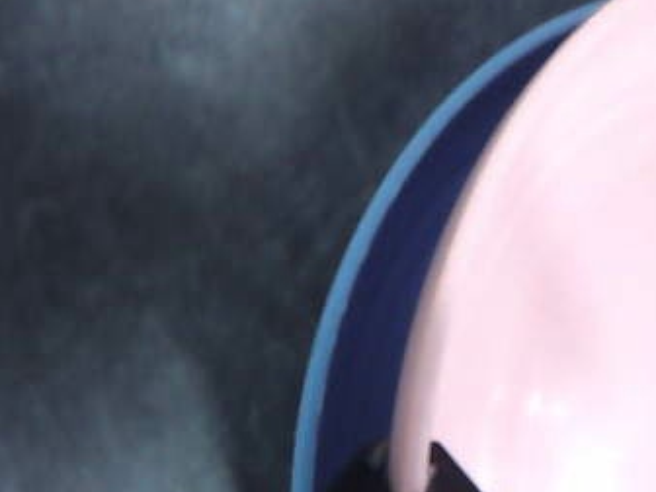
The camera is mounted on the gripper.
Operator: Quick one: depth of the spot at (500,204) in cm? Digits only.
Robot: 12.5
Operator: The spot at (518,315) — depth in cm? Digits only.
Robot: 13.1
Operator: Find the real distance, not the image one, between the spot at (59,430) and the spot at (38,479). [cm] Digits only.
Robot: 0.9
Operator: how far away is the spot at (59,430) from the camera in this shot
[cm] Digits only.
Robot: 15.6
Operator: hey which is further back, the spot at (180,22) or the spot at (440,407)
Robot: spot at (180,22)
